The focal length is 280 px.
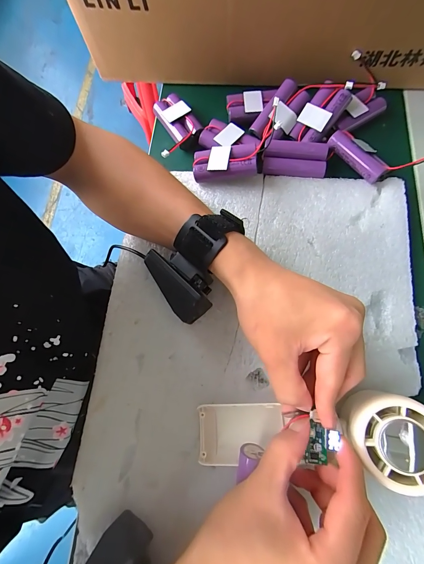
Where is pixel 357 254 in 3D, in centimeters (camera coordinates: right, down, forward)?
(14.1, -2.7, 26.8)

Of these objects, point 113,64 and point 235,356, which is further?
point 113,64

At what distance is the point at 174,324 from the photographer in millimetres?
257

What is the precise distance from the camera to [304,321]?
0.566ft

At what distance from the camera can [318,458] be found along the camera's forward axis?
0.620 feet

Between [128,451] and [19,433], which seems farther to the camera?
[128,451]

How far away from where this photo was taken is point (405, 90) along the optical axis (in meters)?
0.334

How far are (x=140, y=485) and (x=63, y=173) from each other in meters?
0.281

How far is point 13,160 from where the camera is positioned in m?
0.207

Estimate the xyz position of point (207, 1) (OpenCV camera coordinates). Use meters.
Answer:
(-0.005, -0.269, 0.266)

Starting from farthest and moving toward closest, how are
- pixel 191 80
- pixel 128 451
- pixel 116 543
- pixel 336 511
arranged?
pixel 191 80 > pixel 128 451 > pixel 116 543 > pixel 336 511

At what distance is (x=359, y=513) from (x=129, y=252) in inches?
10.22

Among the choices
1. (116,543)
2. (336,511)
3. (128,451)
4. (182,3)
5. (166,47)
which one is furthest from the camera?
(166,47)

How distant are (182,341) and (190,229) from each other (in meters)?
0.105

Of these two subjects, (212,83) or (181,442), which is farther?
(212,83)

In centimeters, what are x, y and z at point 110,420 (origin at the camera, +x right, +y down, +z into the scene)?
(-8.6, 11.7, 23.4)

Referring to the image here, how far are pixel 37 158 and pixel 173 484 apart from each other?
282 millimetres

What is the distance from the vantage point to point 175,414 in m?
0.236

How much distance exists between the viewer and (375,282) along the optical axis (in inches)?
10.19

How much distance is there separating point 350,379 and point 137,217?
21.1 centimetres

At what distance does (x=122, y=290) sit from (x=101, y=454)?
0.462 feet

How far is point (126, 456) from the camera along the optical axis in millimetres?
225

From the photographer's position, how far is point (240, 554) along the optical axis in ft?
0.490
